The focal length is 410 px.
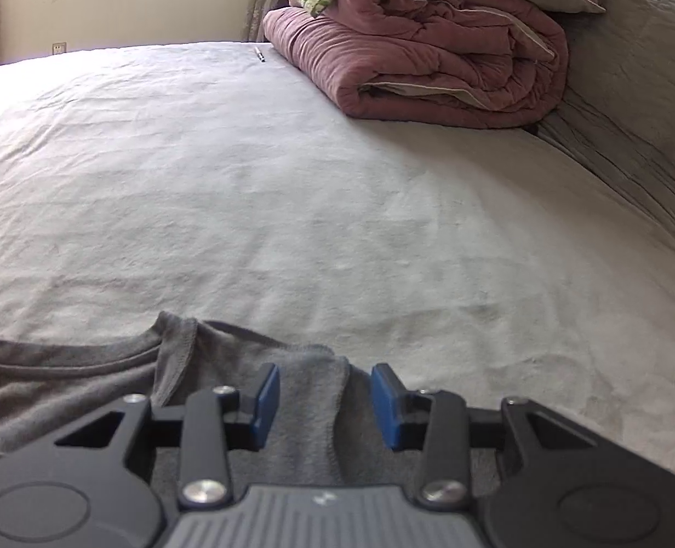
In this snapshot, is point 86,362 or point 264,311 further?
point 264,311

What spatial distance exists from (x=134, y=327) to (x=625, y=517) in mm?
268

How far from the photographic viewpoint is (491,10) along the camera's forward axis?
587mm

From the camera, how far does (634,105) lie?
1.862 ft

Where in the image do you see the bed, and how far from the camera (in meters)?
[274,197], 0.391 meters

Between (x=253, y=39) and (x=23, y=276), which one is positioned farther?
(x=253, y=39)

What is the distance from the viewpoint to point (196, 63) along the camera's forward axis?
0.787 m

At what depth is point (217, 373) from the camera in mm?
221

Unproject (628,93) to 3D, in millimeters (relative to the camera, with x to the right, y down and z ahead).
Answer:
(556, -342, 574)

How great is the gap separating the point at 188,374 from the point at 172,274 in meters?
0.100

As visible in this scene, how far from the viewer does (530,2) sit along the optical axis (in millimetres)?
608

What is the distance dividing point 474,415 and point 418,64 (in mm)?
646

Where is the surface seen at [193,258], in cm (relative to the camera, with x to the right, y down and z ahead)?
(-11.1, -1.2, 30.2)

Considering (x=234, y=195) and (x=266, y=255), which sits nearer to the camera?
(x=266, y=255)

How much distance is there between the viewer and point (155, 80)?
66.5cm

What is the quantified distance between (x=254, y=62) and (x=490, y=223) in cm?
71.7

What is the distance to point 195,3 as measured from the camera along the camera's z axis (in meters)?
1.657

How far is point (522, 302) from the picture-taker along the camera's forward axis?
1.071 ft
